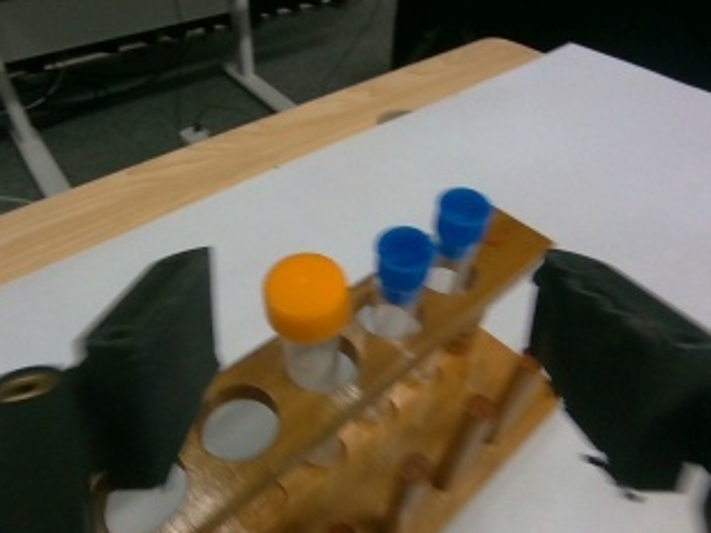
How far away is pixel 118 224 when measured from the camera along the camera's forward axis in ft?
1.133

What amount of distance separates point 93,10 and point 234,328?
1508mm

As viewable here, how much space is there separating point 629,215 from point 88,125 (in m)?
1.622

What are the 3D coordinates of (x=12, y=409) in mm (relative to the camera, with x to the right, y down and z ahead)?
(-42, 18, 59)

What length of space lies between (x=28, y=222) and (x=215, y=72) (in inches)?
65.34

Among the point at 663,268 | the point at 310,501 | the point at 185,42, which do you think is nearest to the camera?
the point at 310,501

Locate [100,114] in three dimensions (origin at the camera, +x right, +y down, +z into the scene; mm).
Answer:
(-833, -497, 1583)

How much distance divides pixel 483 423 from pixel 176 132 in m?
1.560

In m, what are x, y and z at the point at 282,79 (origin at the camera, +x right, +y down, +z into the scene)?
(-0.269, -0.685, 1.822)

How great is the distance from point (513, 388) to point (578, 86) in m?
0.407

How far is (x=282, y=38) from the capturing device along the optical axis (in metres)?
2.104

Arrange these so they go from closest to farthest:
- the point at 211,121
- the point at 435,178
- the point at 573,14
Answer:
the point at 435,178 < the point at 573,14 < the point at 211,121

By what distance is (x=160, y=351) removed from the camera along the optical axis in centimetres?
7.0

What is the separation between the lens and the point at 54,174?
1307 millimetres

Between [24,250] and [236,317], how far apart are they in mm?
169

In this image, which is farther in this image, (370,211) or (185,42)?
(185,42)

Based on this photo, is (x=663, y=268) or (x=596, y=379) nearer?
(x=596, y=379)

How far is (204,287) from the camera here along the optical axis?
0.088 m

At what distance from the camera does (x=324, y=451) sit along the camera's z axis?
0.673 ft

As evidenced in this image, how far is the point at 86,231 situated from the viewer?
0.338m

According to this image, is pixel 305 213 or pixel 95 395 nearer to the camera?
pixel 95 395

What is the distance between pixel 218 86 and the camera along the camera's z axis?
1746 millimetres

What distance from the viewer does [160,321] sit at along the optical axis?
0.071 meters
